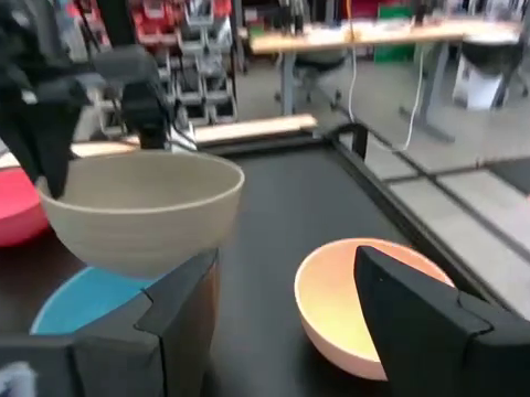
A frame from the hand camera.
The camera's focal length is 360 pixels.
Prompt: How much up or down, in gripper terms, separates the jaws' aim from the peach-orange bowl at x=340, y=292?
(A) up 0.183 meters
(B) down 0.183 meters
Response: (B) down 0.183 meters

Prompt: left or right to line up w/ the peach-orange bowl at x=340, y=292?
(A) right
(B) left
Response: (A) right

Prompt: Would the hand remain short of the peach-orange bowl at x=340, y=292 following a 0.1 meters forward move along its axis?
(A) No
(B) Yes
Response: (B) Yes

